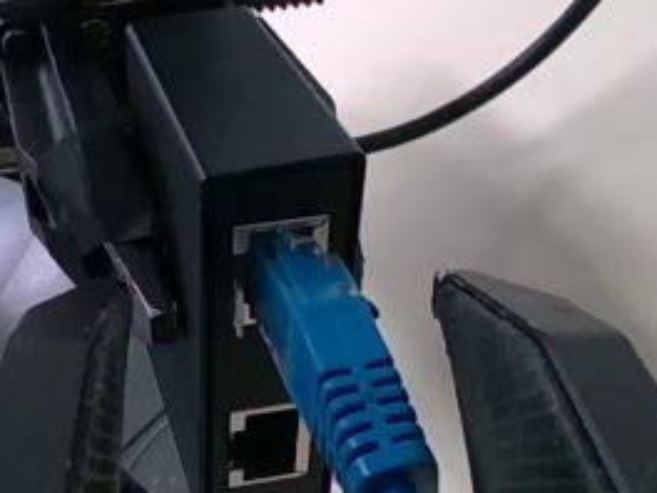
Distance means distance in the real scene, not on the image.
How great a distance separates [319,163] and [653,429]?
0.055 metres

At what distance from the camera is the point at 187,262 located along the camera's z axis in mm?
123

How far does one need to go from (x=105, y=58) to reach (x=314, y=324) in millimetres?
68

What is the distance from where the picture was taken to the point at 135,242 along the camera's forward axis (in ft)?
0.429

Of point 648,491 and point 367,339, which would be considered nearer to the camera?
point 648,491

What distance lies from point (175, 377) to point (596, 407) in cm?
7.8

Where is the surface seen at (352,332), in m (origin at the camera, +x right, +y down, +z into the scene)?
(0.002, 0.009, 0.106)

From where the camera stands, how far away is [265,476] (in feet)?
0.466

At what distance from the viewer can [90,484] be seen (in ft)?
0.221

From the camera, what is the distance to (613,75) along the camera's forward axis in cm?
30.1

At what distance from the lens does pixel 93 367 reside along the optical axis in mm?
76

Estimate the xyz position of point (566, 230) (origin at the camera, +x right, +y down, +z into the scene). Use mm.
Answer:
(63, -5, 275)

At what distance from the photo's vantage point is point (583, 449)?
7.0 centimetres

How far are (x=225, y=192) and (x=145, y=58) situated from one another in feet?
0.101

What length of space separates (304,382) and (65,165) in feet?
0.178

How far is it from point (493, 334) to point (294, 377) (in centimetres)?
2.6

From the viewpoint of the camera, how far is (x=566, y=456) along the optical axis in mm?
72

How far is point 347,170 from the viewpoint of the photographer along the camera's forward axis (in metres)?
0.118

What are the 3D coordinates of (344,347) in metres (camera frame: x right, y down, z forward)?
(0.001, 0.010, 0.104)
